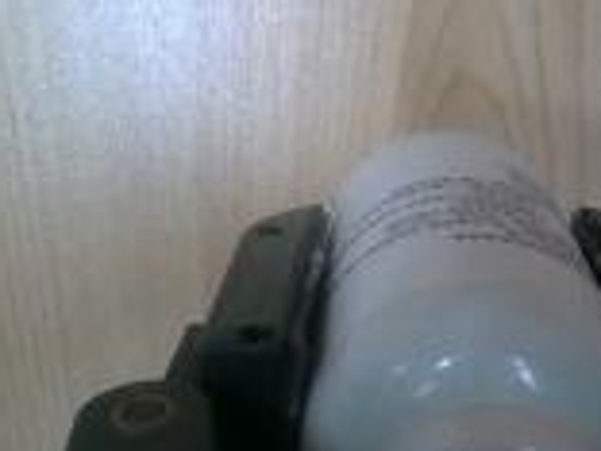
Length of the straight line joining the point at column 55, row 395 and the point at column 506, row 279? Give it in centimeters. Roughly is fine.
12 cm
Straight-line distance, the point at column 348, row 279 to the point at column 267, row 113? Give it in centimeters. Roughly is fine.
6 cm
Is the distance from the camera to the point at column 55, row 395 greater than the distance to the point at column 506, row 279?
Yes
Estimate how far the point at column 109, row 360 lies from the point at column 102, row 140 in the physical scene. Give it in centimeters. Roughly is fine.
4 cm
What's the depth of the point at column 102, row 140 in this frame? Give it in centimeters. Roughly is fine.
15 cm
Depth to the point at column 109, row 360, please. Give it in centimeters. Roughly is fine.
17 cm
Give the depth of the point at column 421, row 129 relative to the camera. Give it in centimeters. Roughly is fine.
14 cm
